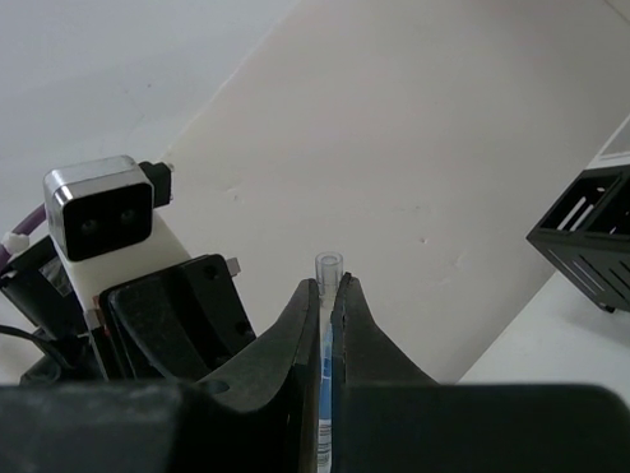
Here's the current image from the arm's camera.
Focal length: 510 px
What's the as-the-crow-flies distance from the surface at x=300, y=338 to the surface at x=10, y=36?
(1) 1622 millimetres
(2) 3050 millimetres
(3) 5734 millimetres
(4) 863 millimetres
4
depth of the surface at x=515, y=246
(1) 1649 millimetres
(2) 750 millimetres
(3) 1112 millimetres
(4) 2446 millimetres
2
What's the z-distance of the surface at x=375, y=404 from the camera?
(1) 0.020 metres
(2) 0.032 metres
2
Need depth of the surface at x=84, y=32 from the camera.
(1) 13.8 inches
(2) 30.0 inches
2
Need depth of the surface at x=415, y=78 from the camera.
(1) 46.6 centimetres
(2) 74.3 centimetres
2
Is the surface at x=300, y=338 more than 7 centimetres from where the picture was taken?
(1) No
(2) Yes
2
